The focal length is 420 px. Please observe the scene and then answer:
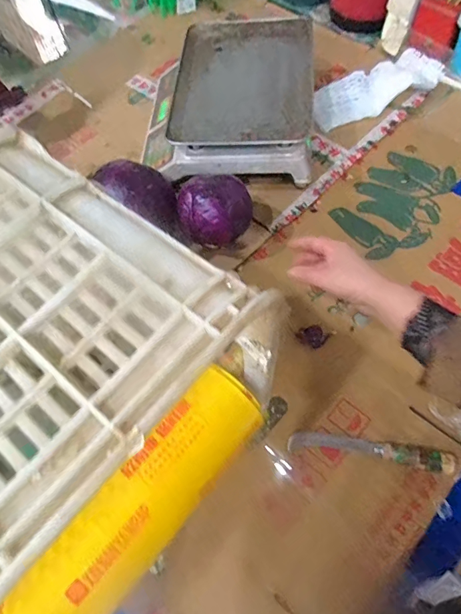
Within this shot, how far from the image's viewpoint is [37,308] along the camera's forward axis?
0.290 m

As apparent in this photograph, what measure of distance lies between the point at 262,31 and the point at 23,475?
0.896 m

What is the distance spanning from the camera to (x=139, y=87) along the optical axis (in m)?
0.959

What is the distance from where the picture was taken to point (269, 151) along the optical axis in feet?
2.360

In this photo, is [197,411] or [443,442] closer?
[197,411]

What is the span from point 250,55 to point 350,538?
832 mm

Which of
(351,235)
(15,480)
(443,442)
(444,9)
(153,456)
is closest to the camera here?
(15,480)

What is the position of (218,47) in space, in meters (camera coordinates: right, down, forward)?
(-0.024, -0.500, 0.826)

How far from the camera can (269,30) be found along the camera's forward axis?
83.7cm

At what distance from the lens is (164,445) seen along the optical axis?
406mm

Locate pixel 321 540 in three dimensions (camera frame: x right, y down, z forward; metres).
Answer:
(0.111, 0.288, 0.504)

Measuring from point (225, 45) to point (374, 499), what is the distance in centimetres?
83.2

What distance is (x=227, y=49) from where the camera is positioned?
0.824 meters

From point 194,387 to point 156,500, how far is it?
11.3 cm

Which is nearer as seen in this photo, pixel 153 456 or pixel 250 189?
pixel 153 456

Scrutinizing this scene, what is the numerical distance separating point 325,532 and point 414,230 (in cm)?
51.2

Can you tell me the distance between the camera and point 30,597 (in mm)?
354

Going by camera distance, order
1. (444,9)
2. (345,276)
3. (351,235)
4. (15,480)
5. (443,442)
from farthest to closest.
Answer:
(444,9) → (351,235) → (443,442) → (345,276) → (15,480)

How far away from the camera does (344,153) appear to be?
823 mm

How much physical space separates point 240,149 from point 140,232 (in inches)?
18.39

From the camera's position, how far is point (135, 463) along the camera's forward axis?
401mm

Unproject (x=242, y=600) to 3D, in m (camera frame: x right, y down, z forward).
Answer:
(0.015, 0.350, 0.486)

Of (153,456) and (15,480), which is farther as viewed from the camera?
(153,456)
